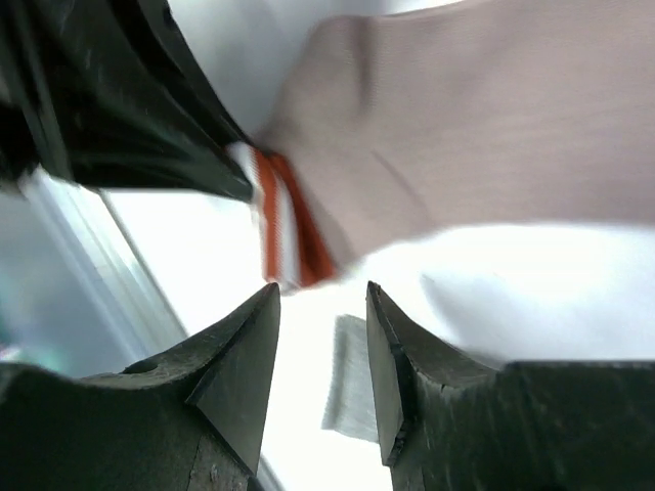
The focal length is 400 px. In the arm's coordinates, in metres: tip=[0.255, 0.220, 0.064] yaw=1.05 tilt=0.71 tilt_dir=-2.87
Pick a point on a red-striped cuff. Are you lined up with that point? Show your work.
Red-striped cuff: at (294, 251)
Going straight down, the gripper lands at: (386, 244)
Offset right in the image ≈ -0.029 m
Offset up in the image ≈ 0.002 m
Image right, in the arm's axes = (cos(yaw), sin(yaw)) = (cos(1.05), sin(1.05)) = (0.498, 0.867)
Image up, in the arm's axes = (-sin(yaw), cos(yaw)) = (-0.867, 0.498)
Move = offset right · image right + offset up · image up = -0.029 · (0.498, 0.867) + 0.002 · (-0.867, 0.498) = (-0.016, -0.024) m
Target = tip + move = (0.255, 0.220) + (-0.016, -0.024) = (0.239, 0.196) m
Length of the move = √((-0.016)² + (-0.024)²) = 0.029 m
Lined up (within 0.02 m)? 0.029 ≥ 0.02, so no
